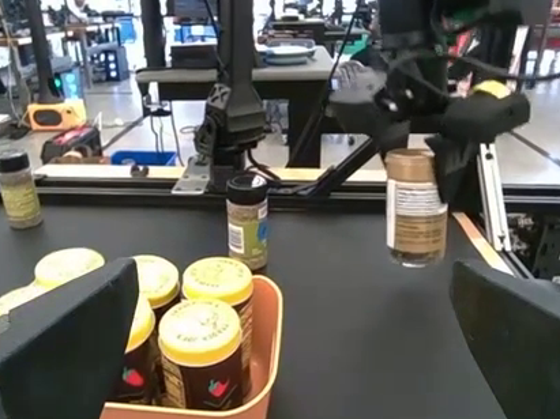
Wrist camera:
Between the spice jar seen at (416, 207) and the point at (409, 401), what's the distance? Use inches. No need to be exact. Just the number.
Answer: 7
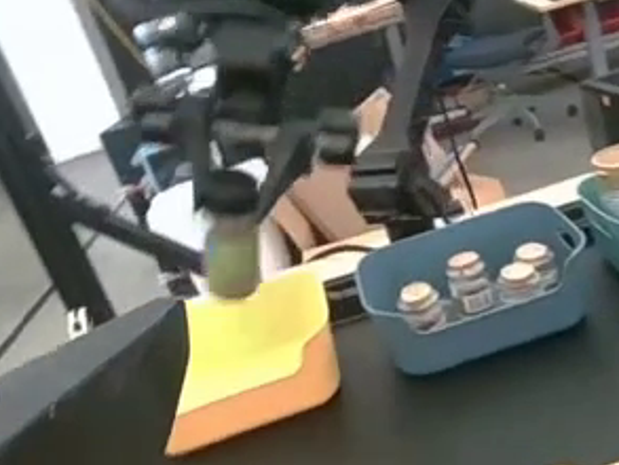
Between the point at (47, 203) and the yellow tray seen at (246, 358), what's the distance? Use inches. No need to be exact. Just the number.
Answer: 10
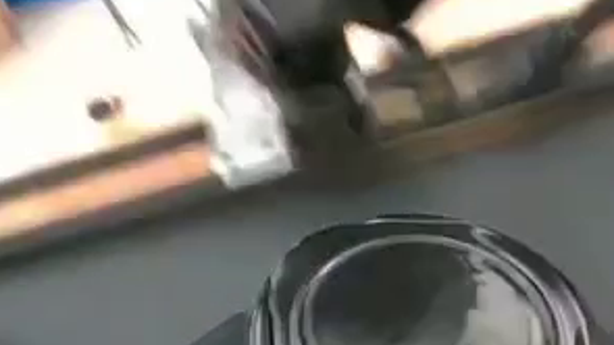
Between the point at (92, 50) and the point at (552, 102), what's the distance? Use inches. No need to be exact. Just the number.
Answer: 16
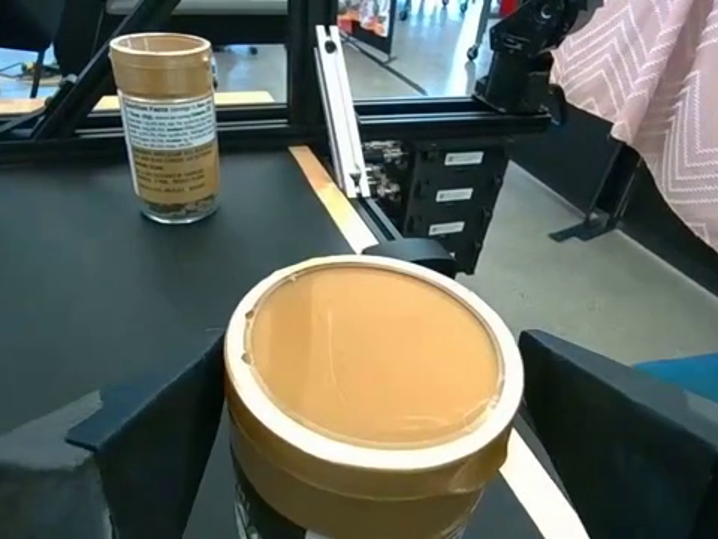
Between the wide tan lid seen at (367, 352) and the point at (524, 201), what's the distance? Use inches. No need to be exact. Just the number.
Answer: 89
